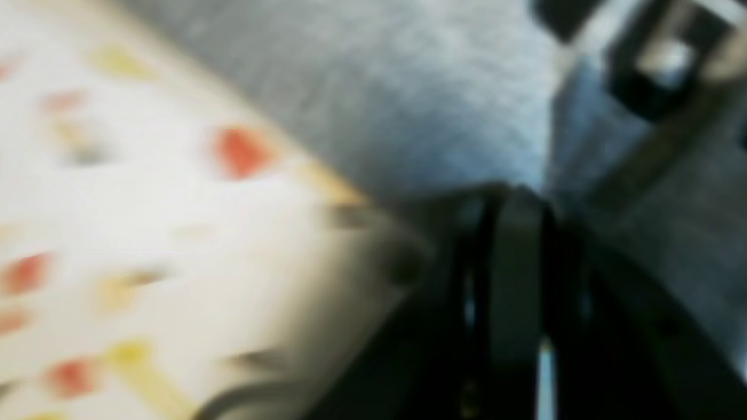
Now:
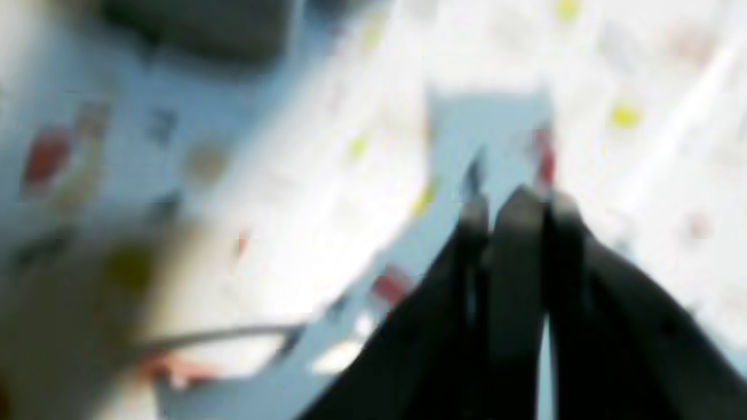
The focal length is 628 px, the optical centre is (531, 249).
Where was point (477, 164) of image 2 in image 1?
out of view
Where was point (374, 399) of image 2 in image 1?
on the gripper
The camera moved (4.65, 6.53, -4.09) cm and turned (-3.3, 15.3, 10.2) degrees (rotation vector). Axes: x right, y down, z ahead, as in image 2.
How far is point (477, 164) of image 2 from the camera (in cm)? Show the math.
Same point in image 1: out of view, so can't triangulate
Depth ≈ 17.5 cm
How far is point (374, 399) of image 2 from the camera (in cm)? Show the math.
Same point in image 1: it moves with the camera, so can't triangulate
Depth ≈ 7.1 cm
